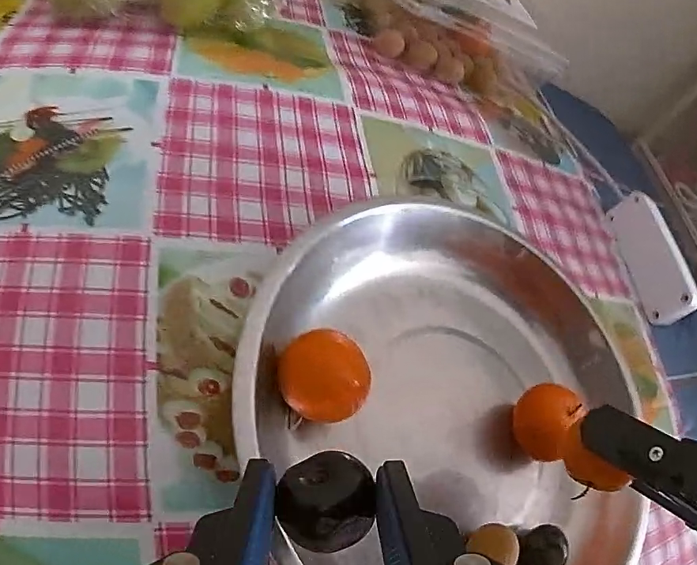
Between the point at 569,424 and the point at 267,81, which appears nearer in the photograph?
the point at 569,424

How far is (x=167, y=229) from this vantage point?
0.714 ft

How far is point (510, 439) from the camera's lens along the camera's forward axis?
23.8 centimetres

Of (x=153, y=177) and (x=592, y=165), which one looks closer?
(x=153, y=177)

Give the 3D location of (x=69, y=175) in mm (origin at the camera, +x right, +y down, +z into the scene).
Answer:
(-137, -58, 211)

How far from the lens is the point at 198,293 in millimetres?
207

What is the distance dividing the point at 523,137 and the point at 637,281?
0.538 ft

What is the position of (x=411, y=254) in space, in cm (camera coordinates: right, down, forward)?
(3.4, -1.5, 25.9)

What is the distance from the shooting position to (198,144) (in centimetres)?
25.3

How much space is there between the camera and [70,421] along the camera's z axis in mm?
157

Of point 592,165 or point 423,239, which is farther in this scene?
point 592,165

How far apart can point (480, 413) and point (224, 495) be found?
0.448 feet

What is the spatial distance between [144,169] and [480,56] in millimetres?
307

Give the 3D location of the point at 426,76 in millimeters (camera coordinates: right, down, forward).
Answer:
(71, -188, 410)

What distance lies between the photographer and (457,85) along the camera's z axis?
0.424 meters

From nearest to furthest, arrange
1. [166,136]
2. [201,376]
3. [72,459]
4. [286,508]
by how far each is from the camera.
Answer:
[286,508], [72,459], [201,376], [166,136]

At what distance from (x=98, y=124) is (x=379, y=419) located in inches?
8.48

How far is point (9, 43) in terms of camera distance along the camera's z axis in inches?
9.37

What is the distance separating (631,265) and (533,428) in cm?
25.6

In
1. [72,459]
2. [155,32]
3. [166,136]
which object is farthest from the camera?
[155,32]

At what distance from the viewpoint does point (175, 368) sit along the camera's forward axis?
18.6cm

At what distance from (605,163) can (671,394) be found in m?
0.287

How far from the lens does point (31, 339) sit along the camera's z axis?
6.49 inches
